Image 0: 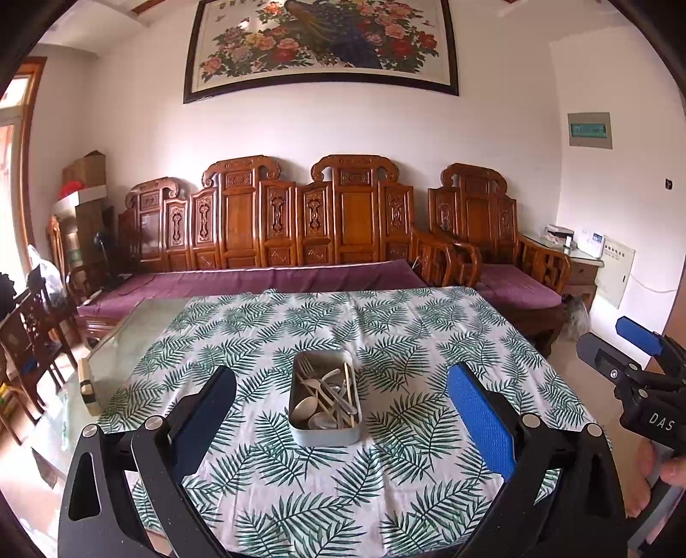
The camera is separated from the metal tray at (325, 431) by 14.5 inches.
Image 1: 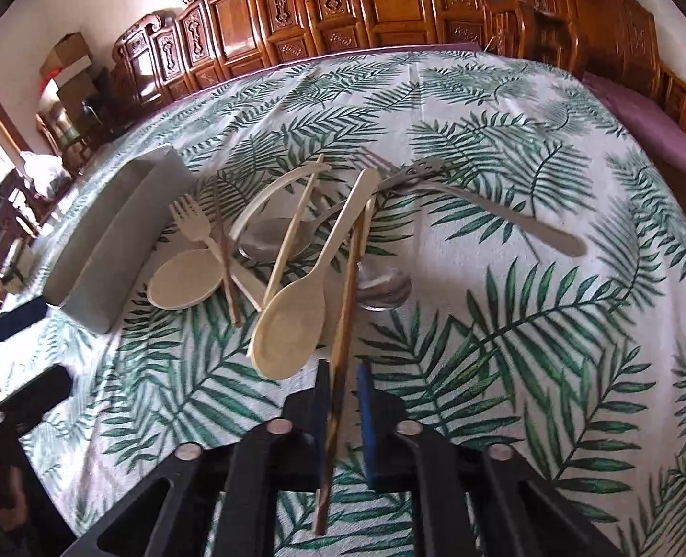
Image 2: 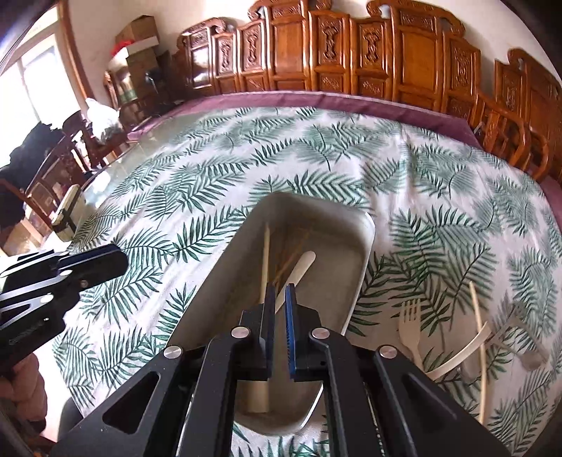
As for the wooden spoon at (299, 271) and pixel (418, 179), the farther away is pixel (418, 179).
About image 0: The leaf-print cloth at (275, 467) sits 13.6 inches from the camera.
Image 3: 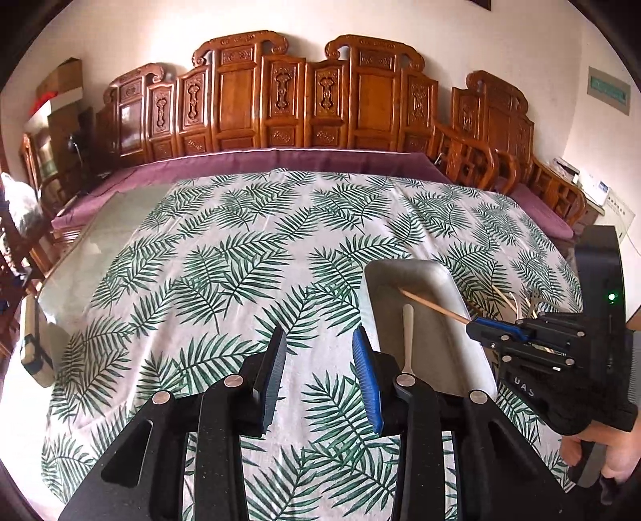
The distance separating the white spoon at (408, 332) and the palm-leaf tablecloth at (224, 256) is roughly 11.6 inches.
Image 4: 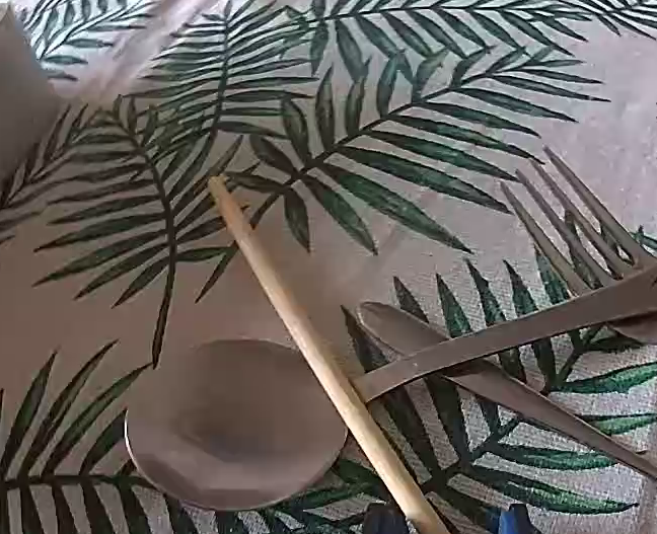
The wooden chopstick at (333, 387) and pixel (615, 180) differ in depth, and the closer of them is the wooden chopstick at (333, 387).
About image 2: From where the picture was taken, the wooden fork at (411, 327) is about 6.7 inches away.
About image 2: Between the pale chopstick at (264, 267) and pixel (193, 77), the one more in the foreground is the pale chopstick at (264, 267).
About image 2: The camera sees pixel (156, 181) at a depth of 15.5 inches.
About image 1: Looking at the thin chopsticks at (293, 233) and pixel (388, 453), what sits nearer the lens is pixel (388, 453).
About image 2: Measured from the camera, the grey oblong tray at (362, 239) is 8.4 inches away.
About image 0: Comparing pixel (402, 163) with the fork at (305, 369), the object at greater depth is pixel (402, 163).
